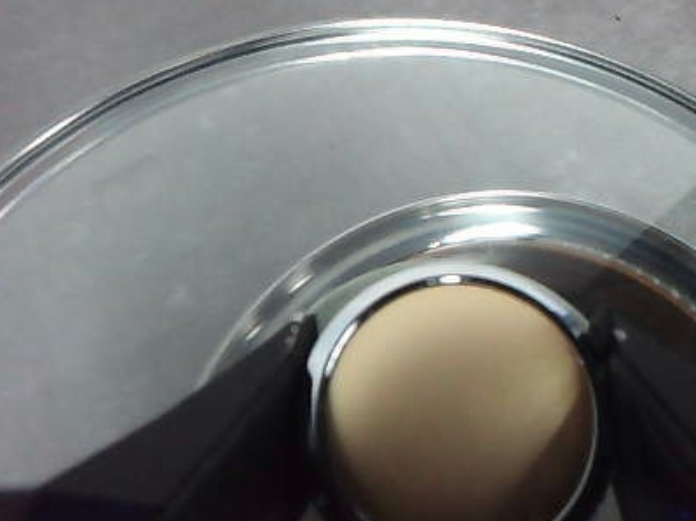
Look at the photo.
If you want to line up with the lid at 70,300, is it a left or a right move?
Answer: left
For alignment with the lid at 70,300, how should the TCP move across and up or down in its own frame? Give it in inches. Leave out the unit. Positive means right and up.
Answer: (-8.7, -6.1)
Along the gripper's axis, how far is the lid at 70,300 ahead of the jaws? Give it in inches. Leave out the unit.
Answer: 11.4
